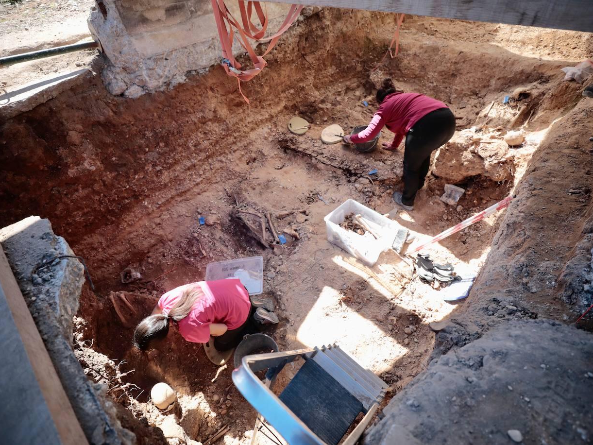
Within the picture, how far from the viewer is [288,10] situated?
570cm

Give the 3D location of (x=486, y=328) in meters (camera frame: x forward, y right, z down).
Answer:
(2.09, 1.22, 0.68)

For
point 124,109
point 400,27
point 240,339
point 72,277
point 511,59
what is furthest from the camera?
point 400,27

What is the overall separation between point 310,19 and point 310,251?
4.35 metres

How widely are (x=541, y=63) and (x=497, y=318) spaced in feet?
17.8

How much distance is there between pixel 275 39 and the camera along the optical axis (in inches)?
156

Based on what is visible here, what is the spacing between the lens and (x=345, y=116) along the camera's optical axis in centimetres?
629

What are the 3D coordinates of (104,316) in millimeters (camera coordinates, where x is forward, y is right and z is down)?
(3414, -1973, 973)

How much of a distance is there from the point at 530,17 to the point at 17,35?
5.94 meters

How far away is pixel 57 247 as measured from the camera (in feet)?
7.68

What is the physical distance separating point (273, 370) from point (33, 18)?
6.17m

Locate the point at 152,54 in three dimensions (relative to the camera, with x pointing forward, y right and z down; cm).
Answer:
(433, -188, -220)

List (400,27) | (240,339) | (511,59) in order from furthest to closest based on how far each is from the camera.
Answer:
(400,27), (511,59), (240,339)

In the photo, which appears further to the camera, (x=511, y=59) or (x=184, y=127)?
(x=511, y=59)

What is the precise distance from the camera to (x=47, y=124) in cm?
378

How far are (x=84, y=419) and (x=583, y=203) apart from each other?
384 centimetres

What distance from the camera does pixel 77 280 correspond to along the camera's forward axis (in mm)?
2308

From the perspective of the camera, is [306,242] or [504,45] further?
[504,45]

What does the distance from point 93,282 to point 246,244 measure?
6.31ft

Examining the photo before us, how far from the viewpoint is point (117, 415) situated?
1890 millimetres

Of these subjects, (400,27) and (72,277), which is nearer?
(72,277)

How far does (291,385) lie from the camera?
98.6 inches

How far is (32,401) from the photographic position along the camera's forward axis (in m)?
1.52
